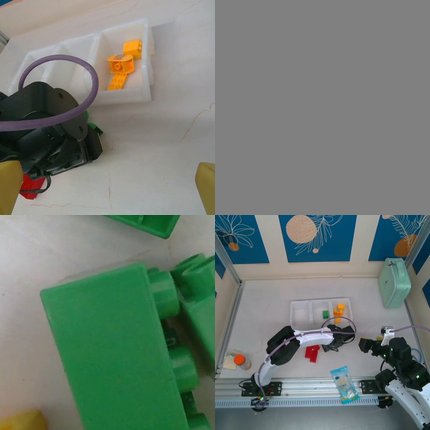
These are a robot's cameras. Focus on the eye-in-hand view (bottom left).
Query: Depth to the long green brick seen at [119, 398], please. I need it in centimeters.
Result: about 6.4 centimeters
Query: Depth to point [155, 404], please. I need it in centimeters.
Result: about 6.4 centimeters
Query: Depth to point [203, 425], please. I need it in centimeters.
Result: about 6.5 centimeters
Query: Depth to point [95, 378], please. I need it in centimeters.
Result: about 6.3 centimeters
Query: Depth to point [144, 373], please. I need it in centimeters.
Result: about 6.3 centimeters
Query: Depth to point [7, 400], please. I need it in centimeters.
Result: about 9.7 centimeters
